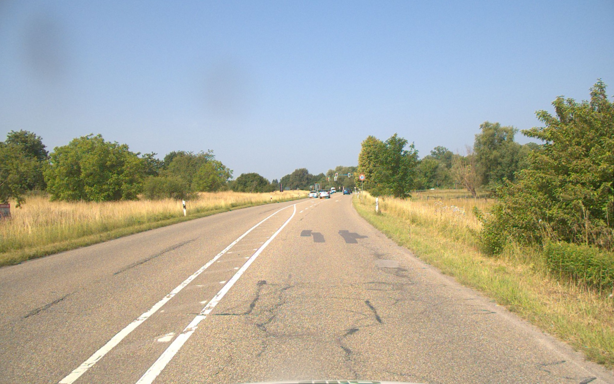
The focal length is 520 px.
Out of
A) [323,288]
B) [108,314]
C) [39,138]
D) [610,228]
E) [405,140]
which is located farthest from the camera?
[39,138]

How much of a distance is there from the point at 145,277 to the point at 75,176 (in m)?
50.8

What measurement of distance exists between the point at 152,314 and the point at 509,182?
33.7ft

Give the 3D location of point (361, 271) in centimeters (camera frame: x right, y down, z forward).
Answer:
(95, 152, 997)

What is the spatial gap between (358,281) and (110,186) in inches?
1910

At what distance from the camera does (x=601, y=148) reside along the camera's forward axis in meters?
10.4

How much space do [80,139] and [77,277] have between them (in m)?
50.4

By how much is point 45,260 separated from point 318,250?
20.9 feet

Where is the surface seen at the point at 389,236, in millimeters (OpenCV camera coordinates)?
(2568, 1518, 17090)

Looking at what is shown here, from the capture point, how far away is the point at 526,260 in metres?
11.2

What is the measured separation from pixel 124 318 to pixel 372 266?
575 cm

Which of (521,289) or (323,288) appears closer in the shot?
(521,289)

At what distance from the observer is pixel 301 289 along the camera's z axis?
26.1 ft

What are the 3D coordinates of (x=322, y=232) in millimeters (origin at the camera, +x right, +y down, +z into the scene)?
(384, 1501, 18653)

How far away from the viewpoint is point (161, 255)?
1210cm

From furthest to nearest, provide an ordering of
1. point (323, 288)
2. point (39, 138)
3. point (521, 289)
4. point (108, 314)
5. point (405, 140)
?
point (39, 138) → point (405, 140) → point (323, 288) → point (521, 289) → point (108, 314)

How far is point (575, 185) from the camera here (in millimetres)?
9905

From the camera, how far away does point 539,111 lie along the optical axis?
11959 millimetres

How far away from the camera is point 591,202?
33.0 feet

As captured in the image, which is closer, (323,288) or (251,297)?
(251,297)

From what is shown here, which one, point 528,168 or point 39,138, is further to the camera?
point 39,138

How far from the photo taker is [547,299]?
6873mm

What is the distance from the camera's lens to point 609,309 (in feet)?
23.3
